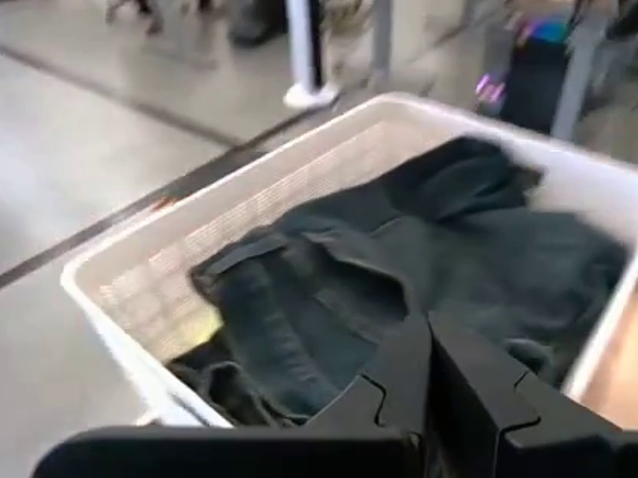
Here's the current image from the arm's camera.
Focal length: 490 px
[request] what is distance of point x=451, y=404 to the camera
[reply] 0.081 metres
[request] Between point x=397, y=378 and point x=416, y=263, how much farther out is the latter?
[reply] 0.310 metres
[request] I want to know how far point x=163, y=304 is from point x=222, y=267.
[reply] 0.049 metres
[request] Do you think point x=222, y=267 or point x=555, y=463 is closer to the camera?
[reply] point x=555, y=463
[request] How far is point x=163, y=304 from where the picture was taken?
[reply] 0.372 metres
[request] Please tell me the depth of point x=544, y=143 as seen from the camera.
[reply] 0.420 metres
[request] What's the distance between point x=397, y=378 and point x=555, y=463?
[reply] 0.029 metres
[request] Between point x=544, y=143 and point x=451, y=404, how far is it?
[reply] 0.401 metres
